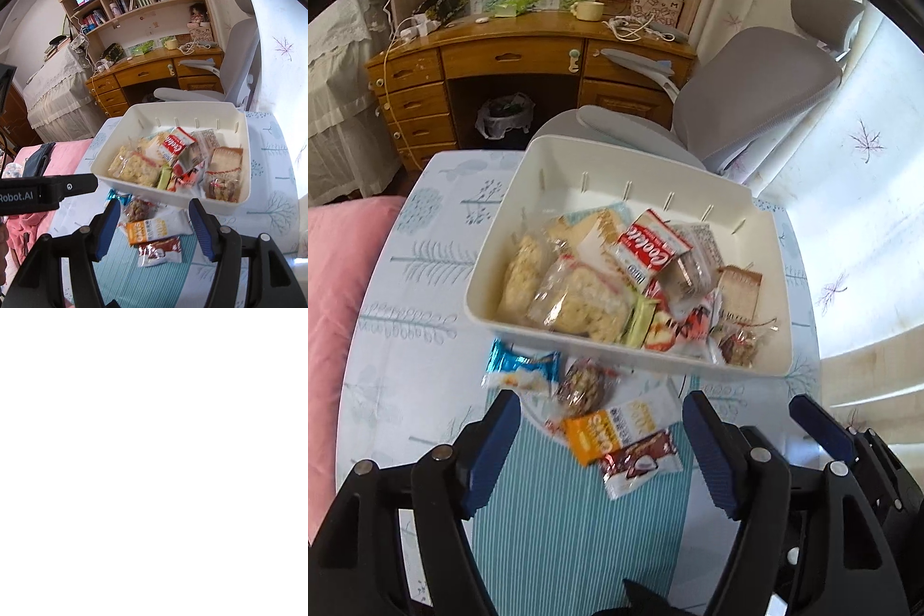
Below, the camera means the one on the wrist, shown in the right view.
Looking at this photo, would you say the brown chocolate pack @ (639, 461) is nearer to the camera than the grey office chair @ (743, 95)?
yes
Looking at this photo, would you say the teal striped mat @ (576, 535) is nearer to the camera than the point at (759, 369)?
yes
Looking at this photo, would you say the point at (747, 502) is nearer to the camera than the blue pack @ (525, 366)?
yes
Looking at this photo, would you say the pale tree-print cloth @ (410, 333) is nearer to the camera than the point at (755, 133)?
yes
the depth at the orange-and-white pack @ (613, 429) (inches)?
10.3 inches
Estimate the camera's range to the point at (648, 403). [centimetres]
27.8 centimetres
